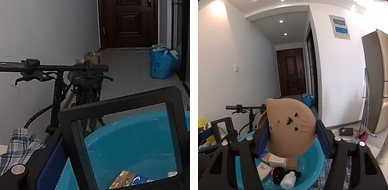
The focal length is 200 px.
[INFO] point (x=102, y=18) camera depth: 3.9 metres
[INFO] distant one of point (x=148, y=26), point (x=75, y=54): point (x=148, y=26)
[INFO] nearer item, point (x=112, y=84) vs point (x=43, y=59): point (x=43, y=59)
